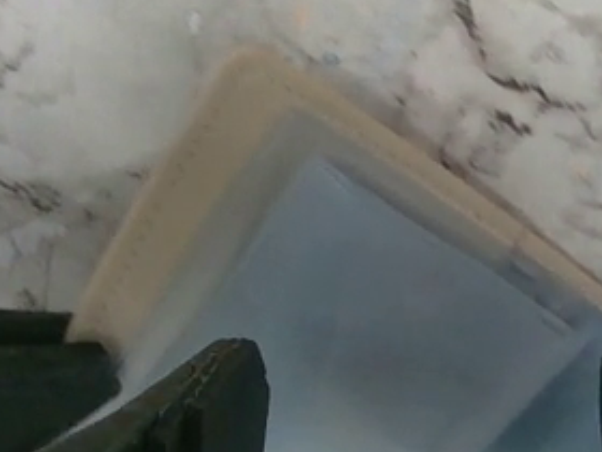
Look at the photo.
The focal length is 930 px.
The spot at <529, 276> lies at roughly 16.3 centimeters from the camera.
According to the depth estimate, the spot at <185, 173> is 16.7 centimeters from the camera.
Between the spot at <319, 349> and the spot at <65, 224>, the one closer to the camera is the spot at <319, 349>.
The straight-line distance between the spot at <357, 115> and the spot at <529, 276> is 4.2 centimeters.
